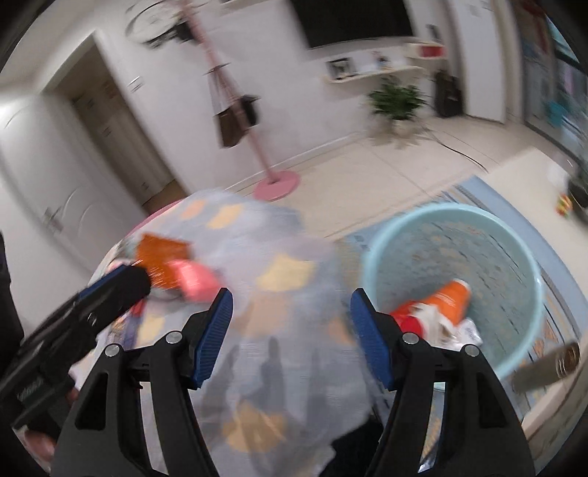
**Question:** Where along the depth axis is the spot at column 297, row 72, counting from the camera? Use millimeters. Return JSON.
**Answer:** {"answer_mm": 1361}

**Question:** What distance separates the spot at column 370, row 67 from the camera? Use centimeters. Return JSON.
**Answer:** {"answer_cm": 139.8}

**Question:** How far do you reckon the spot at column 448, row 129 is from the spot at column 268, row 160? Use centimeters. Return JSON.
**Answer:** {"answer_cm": 169.4}

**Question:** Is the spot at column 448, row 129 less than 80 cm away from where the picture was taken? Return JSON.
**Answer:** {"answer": false}

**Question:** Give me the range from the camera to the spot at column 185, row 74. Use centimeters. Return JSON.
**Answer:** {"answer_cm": 116.8}

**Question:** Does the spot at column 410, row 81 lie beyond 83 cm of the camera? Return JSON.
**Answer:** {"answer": true}

